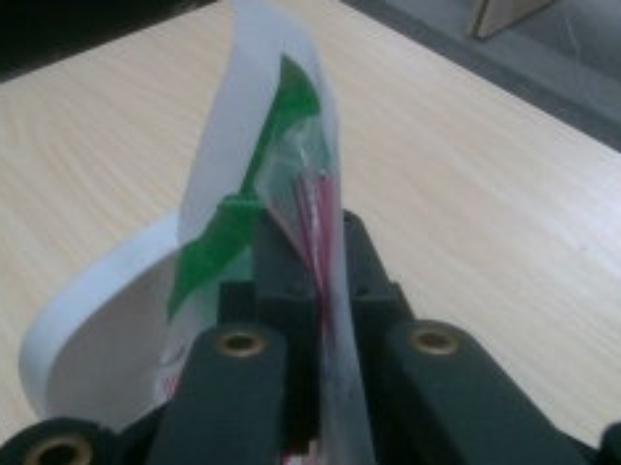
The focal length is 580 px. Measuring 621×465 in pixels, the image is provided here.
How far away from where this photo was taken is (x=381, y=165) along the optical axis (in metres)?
0.429

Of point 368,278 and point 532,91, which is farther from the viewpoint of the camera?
point 532,91

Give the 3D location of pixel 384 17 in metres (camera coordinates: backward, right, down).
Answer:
(-1.863, 0.236, -0.696)

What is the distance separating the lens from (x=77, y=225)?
0.360 metres

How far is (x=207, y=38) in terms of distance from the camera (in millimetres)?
513

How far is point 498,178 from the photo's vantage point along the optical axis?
435mm

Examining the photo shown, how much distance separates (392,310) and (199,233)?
0.190 ft

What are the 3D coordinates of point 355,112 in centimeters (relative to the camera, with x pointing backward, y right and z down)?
(-46.5, 3.5, -9.7)

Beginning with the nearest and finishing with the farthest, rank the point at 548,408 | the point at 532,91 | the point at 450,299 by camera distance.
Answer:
the point at 548,408, the point at 450,299, the point at 532,91

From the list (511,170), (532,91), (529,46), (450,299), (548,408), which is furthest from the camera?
(529,46)

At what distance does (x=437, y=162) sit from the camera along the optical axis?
439 millimetres

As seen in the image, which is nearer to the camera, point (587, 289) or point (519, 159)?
point (587, 289)

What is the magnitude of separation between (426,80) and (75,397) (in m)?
0.434

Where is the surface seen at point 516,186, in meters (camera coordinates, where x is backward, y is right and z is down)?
(-0.432, 0.147, -0.034)

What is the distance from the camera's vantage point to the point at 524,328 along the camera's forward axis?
0.352m

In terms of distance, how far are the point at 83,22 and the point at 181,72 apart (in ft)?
1.006

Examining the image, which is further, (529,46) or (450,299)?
(529,46)

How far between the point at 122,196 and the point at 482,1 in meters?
1.609

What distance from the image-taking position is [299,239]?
0.093 metres

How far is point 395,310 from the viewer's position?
81 mm

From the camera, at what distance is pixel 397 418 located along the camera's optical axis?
70 mm

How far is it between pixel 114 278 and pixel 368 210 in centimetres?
28.3

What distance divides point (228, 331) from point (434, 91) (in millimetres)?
458
